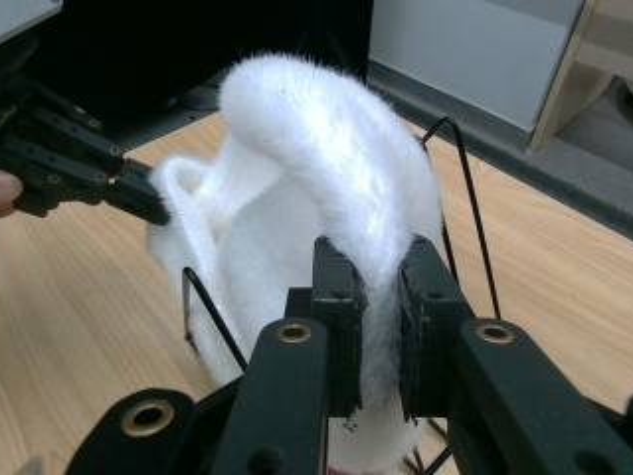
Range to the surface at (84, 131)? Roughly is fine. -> about 25 cm
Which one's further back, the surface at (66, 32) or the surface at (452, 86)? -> the surface at (452, 86)
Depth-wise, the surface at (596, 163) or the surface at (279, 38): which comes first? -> the surface at (596, 163)
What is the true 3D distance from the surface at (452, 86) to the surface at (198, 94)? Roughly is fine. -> about 98 cm
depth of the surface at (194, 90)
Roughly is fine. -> about 176 cm
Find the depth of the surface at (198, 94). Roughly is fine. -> about 174 cm
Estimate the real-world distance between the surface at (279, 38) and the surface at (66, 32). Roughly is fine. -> about 79 cm
